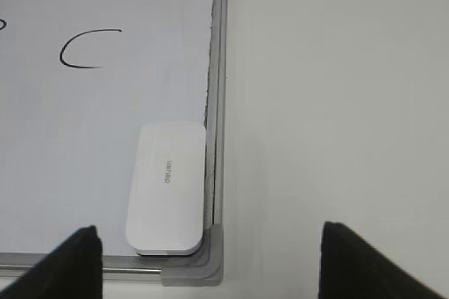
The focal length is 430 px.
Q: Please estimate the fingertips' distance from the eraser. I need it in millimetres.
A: 234
